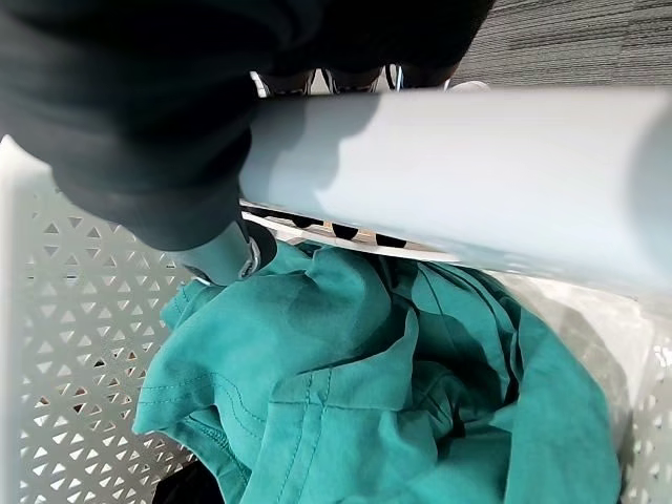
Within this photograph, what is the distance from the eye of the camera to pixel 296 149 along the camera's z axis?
76mm

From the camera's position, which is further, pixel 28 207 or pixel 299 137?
pixel 28 207

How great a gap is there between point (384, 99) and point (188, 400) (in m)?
0.17

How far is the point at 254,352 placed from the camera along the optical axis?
148 millimetres

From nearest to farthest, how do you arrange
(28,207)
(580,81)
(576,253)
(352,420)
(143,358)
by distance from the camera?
(576,253) → (352,420) → (28,207) → (143,358) → (580,81)

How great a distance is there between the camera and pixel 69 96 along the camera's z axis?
4.7cm

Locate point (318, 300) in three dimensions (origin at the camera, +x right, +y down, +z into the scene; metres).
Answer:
(-0.001, 0.015, 0.142)

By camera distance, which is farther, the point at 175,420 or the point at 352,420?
the point at 175,420

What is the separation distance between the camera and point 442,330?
16.0 centimetres

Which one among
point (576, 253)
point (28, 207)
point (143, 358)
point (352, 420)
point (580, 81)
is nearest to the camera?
point (576, 253)

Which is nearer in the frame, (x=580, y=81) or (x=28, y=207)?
(x=28, y=207)

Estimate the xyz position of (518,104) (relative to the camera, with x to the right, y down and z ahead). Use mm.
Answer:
(35, -29, 60)

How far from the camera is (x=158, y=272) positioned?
7.42 inches

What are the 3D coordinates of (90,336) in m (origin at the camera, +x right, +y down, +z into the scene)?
(-0.125, 0.038, 0.178)

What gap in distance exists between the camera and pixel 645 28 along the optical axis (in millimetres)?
510

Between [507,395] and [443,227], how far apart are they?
12.1 centimetres

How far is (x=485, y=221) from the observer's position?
0.216 feet

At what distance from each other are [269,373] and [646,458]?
153 mm

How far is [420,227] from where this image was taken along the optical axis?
0.239 feet

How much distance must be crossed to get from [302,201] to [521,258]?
5.3 cm

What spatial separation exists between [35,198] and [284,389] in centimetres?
14.3

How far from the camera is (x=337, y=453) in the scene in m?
0.11

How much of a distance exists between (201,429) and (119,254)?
0.341ft
